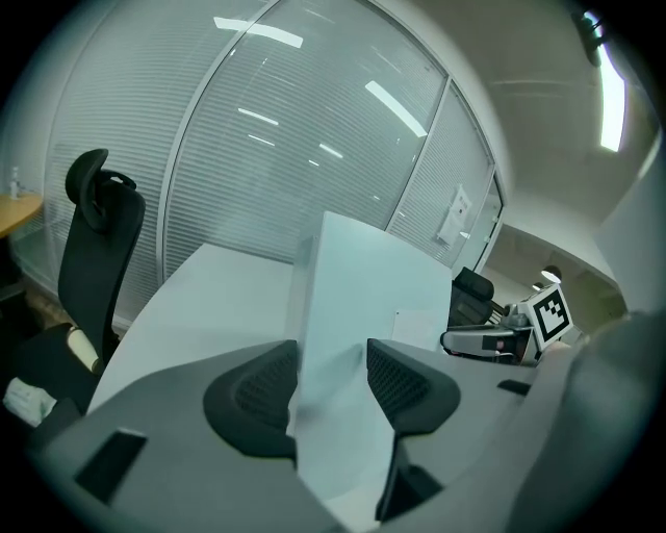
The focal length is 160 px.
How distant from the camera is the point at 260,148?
0.545 metres

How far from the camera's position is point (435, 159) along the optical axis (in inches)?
33.71

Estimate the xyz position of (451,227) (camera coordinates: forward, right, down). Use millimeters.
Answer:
(1205, 1070, -331)

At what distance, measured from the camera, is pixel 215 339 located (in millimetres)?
273

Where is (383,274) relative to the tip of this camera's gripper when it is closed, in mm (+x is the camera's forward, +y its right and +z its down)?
(2, 30, -46)

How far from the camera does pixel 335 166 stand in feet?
2.262

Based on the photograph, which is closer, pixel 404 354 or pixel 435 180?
pixel 404 354

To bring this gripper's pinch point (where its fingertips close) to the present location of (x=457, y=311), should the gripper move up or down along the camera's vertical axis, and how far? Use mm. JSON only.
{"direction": "down", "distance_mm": 330}

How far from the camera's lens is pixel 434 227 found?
3.709 ft

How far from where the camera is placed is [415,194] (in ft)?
3.010

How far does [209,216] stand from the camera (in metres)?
0.583

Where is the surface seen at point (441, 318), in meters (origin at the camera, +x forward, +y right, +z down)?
(0.149, 0.121, 0.059)

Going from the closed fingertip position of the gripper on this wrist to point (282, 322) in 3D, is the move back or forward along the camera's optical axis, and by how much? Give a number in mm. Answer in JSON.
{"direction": "forward", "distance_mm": 304}

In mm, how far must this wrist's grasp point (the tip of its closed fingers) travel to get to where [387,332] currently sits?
36

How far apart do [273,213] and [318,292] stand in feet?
2.274

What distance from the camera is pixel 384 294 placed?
113mm

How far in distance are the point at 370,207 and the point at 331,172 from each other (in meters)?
0.299

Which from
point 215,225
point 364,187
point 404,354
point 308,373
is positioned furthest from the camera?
point 364,187

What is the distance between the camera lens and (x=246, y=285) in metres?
0.489

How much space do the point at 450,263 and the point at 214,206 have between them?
6.618 feet

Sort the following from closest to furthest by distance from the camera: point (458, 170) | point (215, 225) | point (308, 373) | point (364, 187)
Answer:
1. point (308, 373)
2. point (215, 225)
3. point (364, 187)
4. point (458, 170)

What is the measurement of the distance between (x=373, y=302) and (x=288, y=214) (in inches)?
27.63

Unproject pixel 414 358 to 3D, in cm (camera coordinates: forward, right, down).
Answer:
(6.2, 3.8, 4.4)

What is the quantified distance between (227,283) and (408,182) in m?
1.052

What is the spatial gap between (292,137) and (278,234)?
1.472 ft

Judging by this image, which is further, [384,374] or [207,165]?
[207,165]

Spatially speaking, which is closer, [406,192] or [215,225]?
[215,225]
